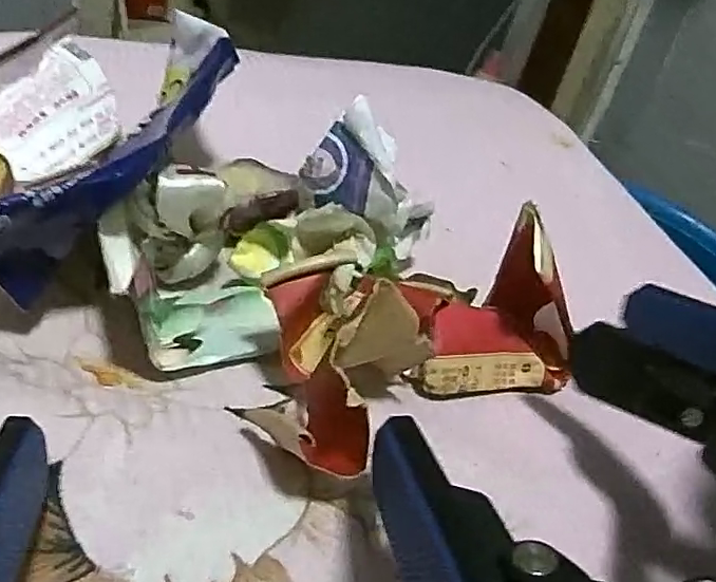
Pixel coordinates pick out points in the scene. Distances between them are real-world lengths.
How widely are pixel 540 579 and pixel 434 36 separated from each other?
1.242 metres

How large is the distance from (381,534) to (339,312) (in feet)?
0.164

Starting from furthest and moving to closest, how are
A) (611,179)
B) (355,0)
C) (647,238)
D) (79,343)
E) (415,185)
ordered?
1. (355,0)
2. (611,179)
3. (647,238)
4. (415,185)
5. (79,343)

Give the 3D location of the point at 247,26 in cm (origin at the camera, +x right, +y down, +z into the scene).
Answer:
(-20.9, -53.9, 123.5)

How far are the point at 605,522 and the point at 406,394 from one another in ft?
0.215

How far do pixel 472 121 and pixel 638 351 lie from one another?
18.7cm

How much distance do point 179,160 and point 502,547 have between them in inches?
7.29

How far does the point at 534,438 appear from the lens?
0.169m

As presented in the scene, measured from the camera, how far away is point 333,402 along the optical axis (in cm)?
13.6

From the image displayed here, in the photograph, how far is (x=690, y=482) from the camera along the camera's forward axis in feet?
0.580

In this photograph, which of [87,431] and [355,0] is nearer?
[87,431]

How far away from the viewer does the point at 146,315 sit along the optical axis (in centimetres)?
14.9

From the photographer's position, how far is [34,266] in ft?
0.456

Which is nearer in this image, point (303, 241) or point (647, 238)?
point (303, 241)

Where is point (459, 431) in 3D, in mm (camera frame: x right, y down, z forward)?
(27, 35, 161)

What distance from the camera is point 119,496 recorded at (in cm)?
12.1

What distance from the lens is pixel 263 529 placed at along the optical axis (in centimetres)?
12.5

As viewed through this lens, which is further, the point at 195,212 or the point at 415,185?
the point at 415,185

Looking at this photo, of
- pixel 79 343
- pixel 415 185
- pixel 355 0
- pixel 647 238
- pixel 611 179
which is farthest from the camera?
pixel 355 0

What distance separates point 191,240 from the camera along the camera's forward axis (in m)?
0.173

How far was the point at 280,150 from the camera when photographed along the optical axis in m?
0.249

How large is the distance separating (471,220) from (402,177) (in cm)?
3.3

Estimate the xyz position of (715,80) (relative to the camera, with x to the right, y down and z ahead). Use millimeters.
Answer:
(556, -295, 833)
